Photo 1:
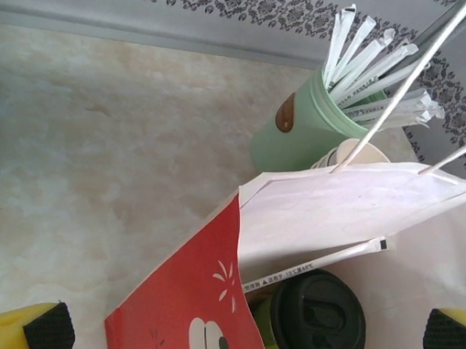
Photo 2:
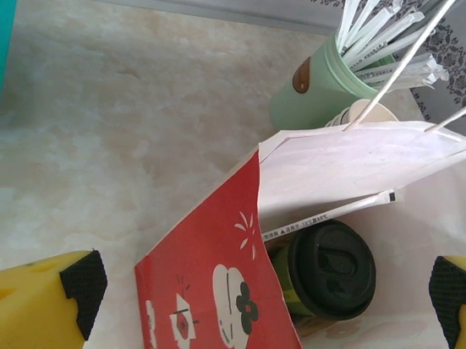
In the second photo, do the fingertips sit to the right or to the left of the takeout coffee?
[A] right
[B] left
[B]
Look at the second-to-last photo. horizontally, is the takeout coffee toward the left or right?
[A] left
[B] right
[B]
